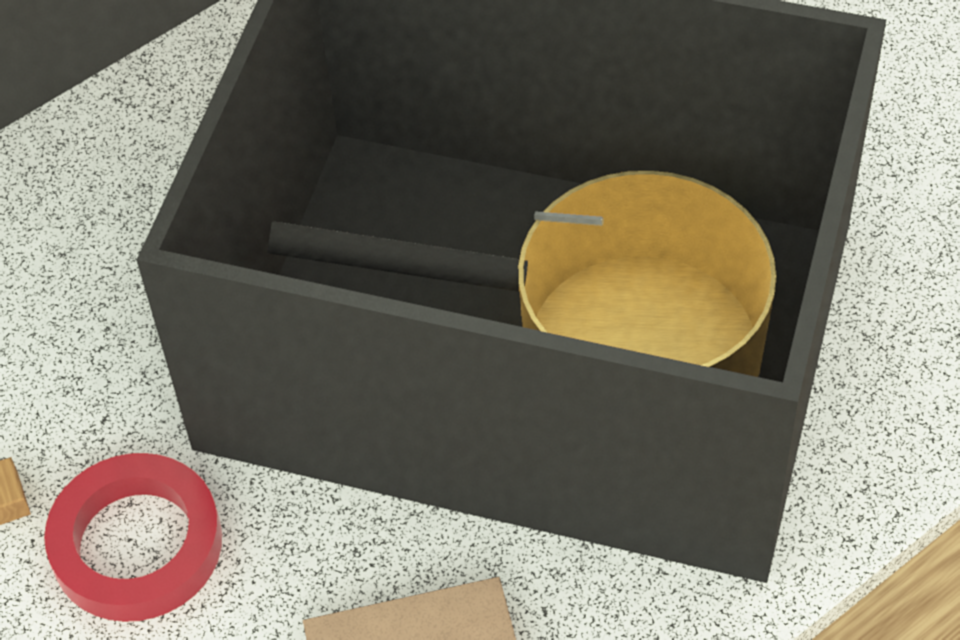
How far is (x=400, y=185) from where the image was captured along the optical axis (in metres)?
1.533

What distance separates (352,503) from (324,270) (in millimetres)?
194

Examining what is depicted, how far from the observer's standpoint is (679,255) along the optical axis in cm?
147.2

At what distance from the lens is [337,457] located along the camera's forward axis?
136.1 cm

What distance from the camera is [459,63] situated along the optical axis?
1.455 meters

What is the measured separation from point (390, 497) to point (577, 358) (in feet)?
0.825

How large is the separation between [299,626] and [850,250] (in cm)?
48.4

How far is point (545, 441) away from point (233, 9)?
55.0 centimetres

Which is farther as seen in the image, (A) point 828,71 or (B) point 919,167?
(B) point 919,167

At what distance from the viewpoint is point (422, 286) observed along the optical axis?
1.479 m

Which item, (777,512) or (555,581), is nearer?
(777,512)

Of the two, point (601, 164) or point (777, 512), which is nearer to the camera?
point (777, 512)

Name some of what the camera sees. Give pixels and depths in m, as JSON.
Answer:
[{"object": "pot", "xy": [612, 276], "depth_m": 1.473}]

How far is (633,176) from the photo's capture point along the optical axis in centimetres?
141.1

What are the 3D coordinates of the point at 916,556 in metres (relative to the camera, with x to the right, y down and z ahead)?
(0.498, 0.270, 2.348)

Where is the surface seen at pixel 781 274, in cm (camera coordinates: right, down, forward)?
(21.6, -3.3, 147.4)

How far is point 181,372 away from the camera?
132.7 cm

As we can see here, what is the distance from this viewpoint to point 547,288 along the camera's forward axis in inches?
57.36
